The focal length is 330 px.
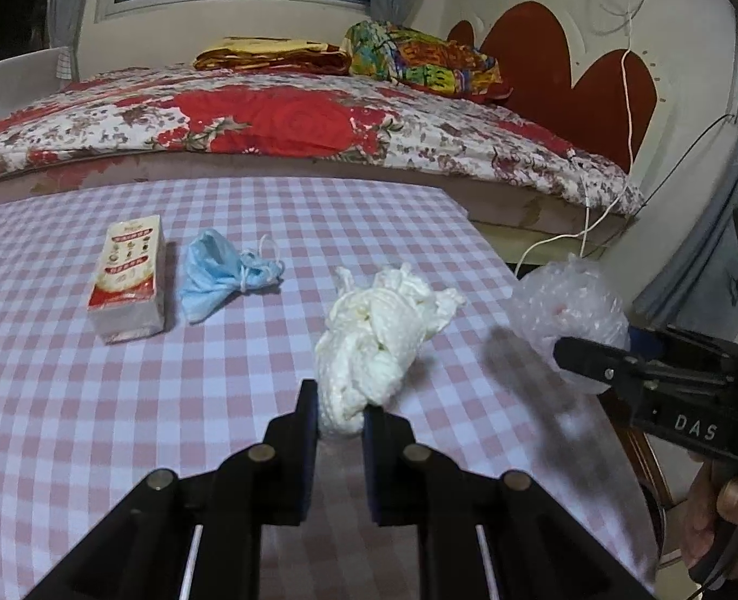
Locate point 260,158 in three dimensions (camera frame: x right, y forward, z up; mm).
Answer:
(-142, 398, 191)

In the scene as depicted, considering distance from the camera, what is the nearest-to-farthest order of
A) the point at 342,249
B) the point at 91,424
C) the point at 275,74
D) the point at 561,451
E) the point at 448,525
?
the point at 448,525, the point at 91,424, the point at 561,451, the point at 342,249, the point at 275,74

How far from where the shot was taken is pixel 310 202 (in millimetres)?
360

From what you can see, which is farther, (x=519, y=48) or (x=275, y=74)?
(x=519, y=48)

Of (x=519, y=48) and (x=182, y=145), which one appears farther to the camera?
(x=519, y=48)

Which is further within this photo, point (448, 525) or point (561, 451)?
point (561, 451)

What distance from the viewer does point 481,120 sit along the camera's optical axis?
2.453ft

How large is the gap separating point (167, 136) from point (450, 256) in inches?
15.26

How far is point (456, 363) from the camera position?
23.0 centimetres

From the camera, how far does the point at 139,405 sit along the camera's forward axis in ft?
0.505

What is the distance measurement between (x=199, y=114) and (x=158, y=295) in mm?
326

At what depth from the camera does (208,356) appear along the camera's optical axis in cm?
19.2

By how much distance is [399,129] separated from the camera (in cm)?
44.9

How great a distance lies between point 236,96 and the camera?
404 millimetres

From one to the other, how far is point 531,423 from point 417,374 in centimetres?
9.1

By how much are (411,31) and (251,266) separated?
1479mm

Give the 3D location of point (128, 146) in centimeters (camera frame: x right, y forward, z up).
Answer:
(-31.3, 31.8, 20.9)

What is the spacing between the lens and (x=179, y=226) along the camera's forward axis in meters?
0.284

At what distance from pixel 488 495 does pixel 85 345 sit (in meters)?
0.250

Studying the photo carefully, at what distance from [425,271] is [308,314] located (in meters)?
0.124

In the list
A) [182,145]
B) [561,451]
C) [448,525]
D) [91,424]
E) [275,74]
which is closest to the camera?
[448,525]

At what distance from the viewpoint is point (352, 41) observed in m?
1.197

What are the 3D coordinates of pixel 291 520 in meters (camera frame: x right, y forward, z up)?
(-0.016, 0.060, -0.049)
